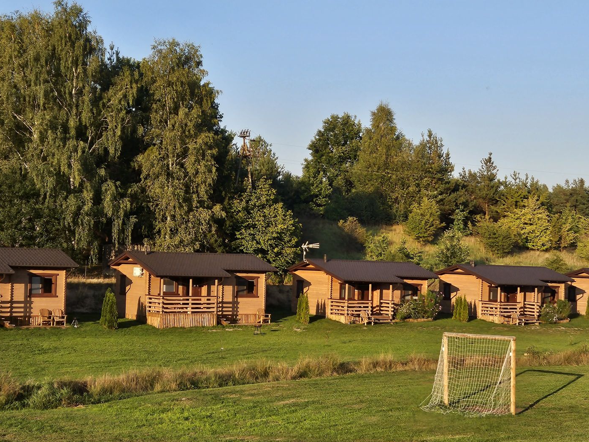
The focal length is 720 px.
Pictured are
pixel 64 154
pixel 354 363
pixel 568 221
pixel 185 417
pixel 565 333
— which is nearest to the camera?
pixel 185 417

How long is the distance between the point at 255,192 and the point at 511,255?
27768 mm

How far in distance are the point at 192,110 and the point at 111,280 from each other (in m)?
13.2

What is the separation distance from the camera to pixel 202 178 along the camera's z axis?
50.6 metres

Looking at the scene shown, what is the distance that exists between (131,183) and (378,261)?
728 inches

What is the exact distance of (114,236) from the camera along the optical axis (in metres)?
48.2

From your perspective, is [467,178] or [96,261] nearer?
[96,261]

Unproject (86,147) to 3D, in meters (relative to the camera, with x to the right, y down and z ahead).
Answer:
(-13.30, -4.68, 47.04)

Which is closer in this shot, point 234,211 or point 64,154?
point 64,154

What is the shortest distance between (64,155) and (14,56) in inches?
311

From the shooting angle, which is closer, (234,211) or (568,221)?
(234,211)

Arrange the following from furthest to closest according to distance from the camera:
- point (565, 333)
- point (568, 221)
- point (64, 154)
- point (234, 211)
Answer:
point (568, 221), point (234, 211), point (64, 154), point (565, 333)

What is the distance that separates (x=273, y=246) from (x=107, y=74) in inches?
679

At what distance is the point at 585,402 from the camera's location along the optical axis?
1741 cm

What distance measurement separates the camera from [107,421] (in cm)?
1550

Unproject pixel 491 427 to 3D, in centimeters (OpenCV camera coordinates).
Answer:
(406, 424, 1469)

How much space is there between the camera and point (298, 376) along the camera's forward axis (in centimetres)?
2242

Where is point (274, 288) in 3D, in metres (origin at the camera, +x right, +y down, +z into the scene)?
(-1.41, 4.82, 51.83)

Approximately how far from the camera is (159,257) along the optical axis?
1642 inches

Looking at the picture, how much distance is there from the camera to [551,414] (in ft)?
52.5

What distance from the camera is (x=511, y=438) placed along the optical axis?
1365cm

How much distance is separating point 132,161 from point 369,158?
3145 centimetres

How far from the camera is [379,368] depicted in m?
23.6
